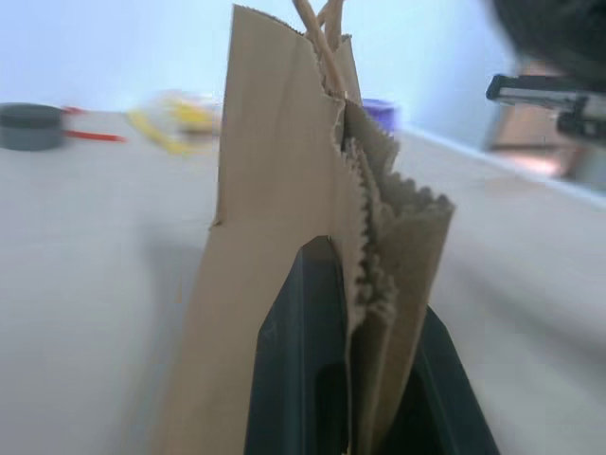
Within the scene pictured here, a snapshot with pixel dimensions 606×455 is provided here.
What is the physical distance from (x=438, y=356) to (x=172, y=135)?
0.512 meters

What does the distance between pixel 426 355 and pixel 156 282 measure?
0.221 metres

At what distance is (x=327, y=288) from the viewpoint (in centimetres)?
6.9

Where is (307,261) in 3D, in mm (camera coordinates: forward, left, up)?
(75, 0, -6)

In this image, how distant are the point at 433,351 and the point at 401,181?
0.031m

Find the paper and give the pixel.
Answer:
(283,191)

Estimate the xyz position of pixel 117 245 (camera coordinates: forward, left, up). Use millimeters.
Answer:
(282, 144, -12)

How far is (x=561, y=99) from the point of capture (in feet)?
0.511

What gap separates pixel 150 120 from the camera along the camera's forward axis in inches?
20.85

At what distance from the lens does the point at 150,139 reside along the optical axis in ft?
1.750

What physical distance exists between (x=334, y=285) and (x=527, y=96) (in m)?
0.152

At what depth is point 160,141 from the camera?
1.687ft

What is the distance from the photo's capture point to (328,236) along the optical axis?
84 millimetres

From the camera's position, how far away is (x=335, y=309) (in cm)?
6.6

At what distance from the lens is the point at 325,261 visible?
0.076m
